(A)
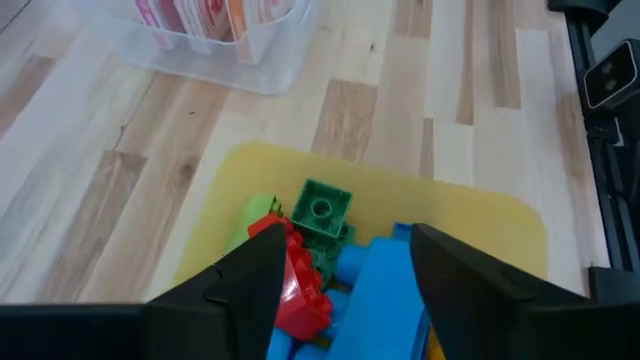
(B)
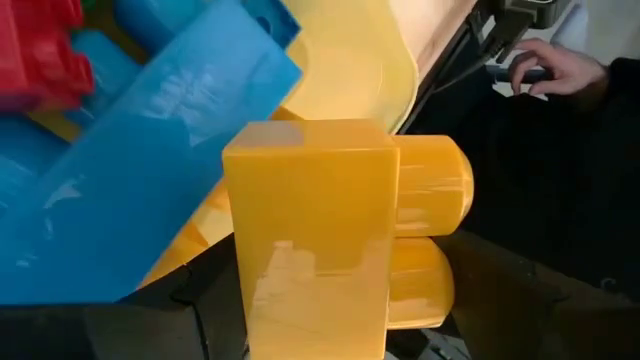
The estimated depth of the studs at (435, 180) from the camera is 8.2cm.
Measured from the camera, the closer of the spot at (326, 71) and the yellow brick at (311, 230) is the yellow brick at (311, 230).
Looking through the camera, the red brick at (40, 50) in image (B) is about 7.3cm away.
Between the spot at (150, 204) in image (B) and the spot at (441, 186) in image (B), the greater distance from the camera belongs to the spot at (150, 204) in image (B).
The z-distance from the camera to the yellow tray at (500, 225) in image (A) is 26.0cm.
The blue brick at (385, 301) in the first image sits 17.7cm from the camera.
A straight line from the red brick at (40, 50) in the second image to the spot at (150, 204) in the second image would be 4.9cm long.
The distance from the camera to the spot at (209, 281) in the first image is 6.6cm.
